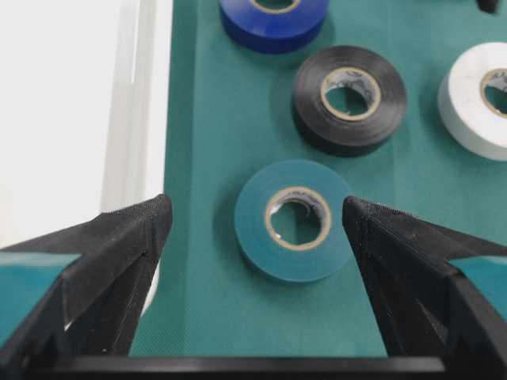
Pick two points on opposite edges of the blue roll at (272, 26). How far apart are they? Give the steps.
True size ≈ 6.4 cm
Edges: (224, 26), (321, 26)
Size in pixels = 321 - 224 = 97 px
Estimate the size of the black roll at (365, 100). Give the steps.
True size ≈ 7.0 cm
Edges: (293, 100), (405, 100)
Size in pixels = 405 - 293 = 112 px
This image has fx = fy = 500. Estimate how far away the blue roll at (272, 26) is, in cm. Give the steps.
Depth = focal length × true size / size in pixels = 500 × 6.4 / 97 = 33.0 cm
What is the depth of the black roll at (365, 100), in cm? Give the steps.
Depth = focal length × true size / size in pixels = 500 × 7.0 / 112 = 31.2 cm
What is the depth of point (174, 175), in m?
0.306
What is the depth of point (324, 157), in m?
0.315
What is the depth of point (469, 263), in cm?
9.6
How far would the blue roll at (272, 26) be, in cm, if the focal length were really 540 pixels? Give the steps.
Depth = focal length × true size / size in pixels = 540 × 6.4 / 97 = 35.6 cm
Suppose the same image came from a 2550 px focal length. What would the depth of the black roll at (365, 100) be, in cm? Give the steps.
Depth = focal length × true size / size in pixels = 2550 × 7.0 / 112 = 159.4 cm
